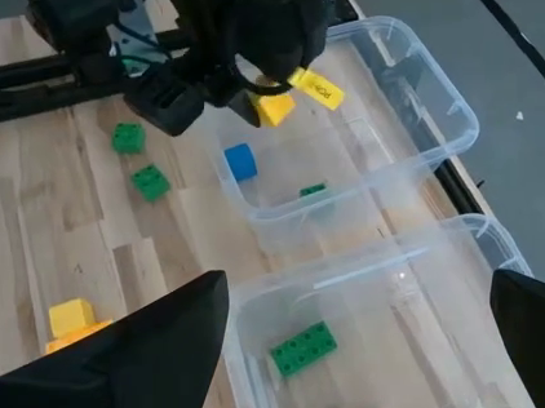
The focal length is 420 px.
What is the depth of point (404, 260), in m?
0.38
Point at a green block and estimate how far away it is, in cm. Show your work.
Pixel: (301, 347)
Edges: (275, 366), (330, 333)
Apparent span = sqrt((330 - 275)^2 + (366 - 333)^2) = 64 px
Real span: about 6.4 cm
Distance = focal length * real span / apparent span = 420 * 6.4 / 64 = 42.0 cm
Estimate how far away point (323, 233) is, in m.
0.51
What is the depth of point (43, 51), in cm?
58.4
